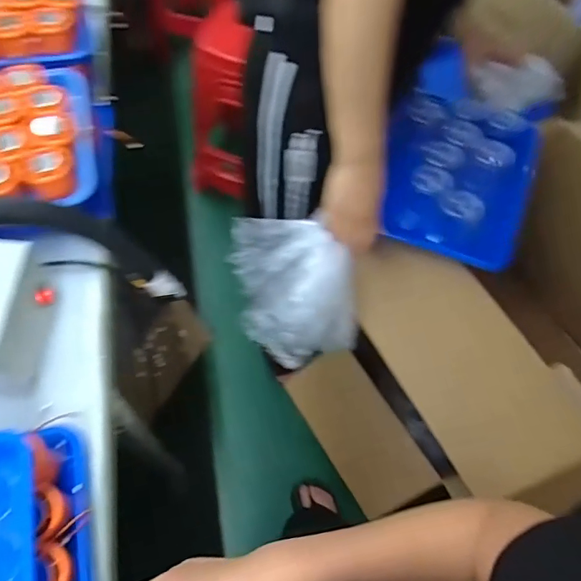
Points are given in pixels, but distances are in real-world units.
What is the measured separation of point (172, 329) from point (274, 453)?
470 mm

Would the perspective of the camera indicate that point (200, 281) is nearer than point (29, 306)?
No

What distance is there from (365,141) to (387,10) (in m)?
0.137

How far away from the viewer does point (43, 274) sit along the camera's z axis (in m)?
0.568

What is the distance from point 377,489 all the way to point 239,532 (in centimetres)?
45.6

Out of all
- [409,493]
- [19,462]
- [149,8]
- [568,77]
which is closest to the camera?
[19,462]

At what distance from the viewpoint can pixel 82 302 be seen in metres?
0.599

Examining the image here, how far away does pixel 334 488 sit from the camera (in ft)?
3.947

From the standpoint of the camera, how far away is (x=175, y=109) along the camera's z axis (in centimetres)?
184.1

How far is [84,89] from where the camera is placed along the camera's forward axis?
0.661 metres

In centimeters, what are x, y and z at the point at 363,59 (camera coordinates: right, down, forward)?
(8.2, -26.4, 56.7)

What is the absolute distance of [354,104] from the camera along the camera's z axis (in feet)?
1.948

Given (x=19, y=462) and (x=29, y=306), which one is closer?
(x=19, y=462)

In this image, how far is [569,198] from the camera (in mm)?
1036

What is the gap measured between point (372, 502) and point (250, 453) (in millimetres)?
421

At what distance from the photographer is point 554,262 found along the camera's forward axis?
1.111m

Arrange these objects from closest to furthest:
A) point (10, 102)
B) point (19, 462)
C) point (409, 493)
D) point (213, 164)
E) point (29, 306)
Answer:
point (19, 462) < point (29, 306) < point (10, 102) < point (409, 493) < point (213, 164)

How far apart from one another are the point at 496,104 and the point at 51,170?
77.0 cm

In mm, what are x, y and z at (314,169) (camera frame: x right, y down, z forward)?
(37, -203, 809)

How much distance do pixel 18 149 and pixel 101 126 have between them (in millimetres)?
147

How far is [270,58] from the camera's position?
70.9 centimetres

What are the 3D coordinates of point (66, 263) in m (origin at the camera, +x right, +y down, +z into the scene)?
(-0.296, -0.035, 0.589)
